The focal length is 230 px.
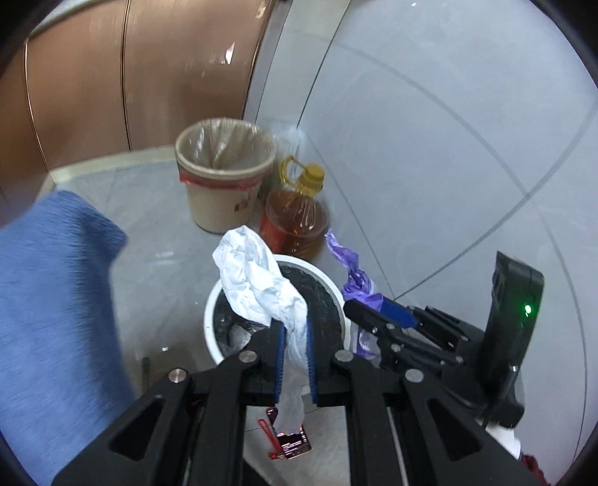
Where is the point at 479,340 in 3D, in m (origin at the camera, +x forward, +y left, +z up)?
(0.136, -0.153, -0.074)

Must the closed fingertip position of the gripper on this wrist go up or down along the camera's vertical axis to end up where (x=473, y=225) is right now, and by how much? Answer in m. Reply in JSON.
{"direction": "up", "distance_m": 0.070}

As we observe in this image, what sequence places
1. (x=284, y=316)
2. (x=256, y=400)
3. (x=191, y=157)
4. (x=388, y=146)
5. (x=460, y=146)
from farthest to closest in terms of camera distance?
1. (x=191, y=157)
2. (x=388, y=146)
3. (x=460, y=146)
4. (x=284, y=316)
5. (x=256, y=400)

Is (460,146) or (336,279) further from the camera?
(336,279)

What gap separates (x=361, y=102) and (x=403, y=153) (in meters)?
0.166

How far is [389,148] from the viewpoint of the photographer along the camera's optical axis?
0.361m

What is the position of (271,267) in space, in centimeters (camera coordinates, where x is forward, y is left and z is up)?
(12.8, 1.4, -0.9)

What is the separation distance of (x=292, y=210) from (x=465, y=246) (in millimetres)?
376

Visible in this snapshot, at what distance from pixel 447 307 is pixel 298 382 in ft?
0.954

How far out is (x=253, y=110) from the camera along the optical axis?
0.628 metres

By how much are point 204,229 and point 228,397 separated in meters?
0.705

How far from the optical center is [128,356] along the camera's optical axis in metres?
0.439

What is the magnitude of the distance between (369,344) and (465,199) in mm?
239

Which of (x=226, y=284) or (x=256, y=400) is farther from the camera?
(x=226, y=284)

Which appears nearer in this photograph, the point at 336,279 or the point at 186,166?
the point at 186,166

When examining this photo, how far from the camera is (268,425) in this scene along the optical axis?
454 mm

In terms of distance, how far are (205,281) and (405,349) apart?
59.2cm

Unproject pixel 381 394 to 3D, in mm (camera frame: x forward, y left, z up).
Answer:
(58, -26, -44)

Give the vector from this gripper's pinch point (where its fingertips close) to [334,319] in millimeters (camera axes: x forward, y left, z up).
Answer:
(280, -71, -91)

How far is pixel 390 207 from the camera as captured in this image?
38.6 centimetres

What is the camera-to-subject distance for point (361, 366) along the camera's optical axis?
0.073 metres

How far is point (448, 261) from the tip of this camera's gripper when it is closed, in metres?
0.275

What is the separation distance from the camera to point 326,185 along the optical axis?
570mm

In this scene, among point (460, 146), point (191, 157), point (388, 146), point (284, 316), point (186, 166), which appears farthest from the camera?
point (191, 157)

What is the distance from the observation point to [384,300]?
0.636 feet

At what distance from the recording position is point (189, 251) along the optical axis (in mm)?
651

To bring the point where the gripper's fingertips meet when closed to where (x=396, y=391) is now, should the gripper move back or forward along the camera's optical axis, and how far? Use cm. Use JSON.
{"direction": "back", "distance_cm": 6.8}
